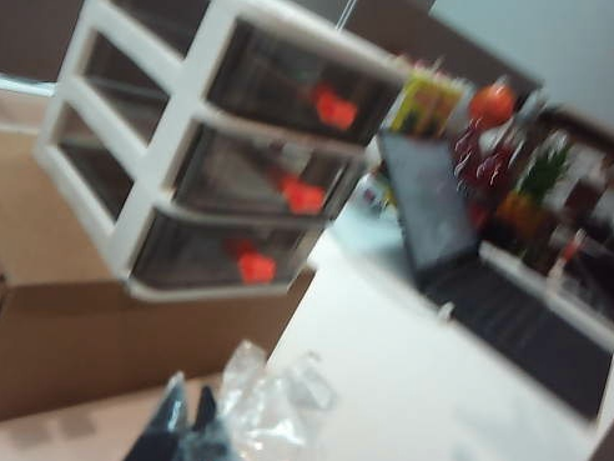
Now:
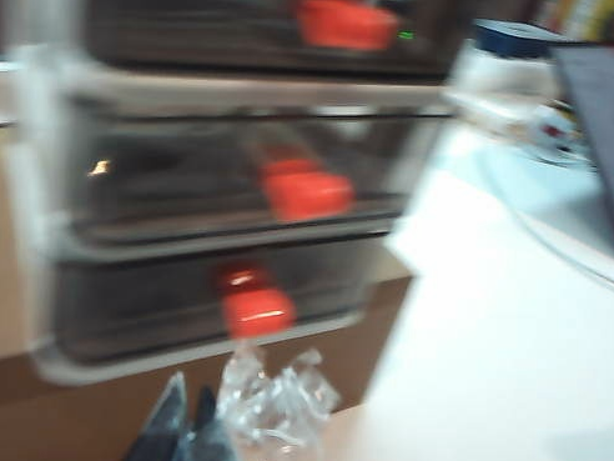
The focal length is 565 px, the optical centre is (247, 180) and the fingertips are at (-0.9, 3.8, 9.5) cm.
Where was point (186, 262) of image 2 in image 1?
[228, 230]
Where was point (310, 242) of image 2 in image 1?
[284, 232]
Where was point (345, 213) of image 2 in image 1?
[318, 212]
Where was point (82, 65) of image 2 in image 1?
[211, 108]
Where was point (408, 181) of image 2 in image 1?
[335, 203]
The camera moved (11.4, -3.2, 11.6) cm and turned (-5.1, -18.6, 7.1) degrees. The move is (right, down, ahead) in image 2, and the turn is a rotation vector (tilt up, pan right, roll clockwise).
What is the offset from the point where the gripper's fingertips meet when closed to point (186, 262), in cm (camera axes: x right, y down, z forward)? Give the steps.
Match in image 1: (228, 230)
Lens distortion: small
Without the rotation = (228, 230) rotated by (5.1, 18.6, -7.1) degrees = (419, 171)
Parallax in x = 419 - 186 = 233 px
Pixels from centre = 419 - 247 = 172 px
Depth = (focal length × move right - pixels from centre × move ahead) / parallax = (565 × 11.4 - 172 × 11.6) / 233 = (6441 - 1995.2) / 233 = 4445.8 / 233 = 19.1 cm
Right of the camera = (x - centre x) × depth / focal length = (186 - 247) × 19.1 / 565 = -2.1 cm
Down from the camera = (y - centre y) × depth / focal length = (262 - 180) × 19.1 / 565 = 2.8 cm
From the fingertips = (right, down, depth) - fingertips = (-2.1, 2.8, 19.1) - (-0.9, 3.8, 9.5) = (-1.2, -1.0, 9.6) cm
Is that point where the fingertips would close? no
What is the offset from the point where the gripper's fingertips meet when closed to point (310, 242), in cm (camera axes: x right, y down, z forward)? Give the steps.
Match in image 1: (284, 232)
Lens distortion: small
Without the rotation = (284, 232) rotated by (5.1, 18.6, -7.1) degrees = (482, 166)
Parallax in x = 482 - 310 = 172 px
Pixels from centre = 482 - 247 = 235 px
Depth = (focal length × move right - pixels from centre × move ahead) / parallax = (565 × 11.4 - 235 × 11.6) / 172 = (6441 - 2726) / 172 = 3715 / 172 = 21.6 cm
Right of the camera = (x - centre x) × depth / focal length = (310 - 247) × 21.6 / 565 = 2.4 cm
Down from the camera = (y - centre y) × depth / focal length = (242 - 180) × 21.6 / 565 = 2.4 cm
From the fingertips = (right, down, depth) - fingertips = (2.4, 2.4, 21.6) - (-0.9, 3.8, 9.5) = (3.3, -1.4, 12.1) cm
Is that point where the fingertips would close? no
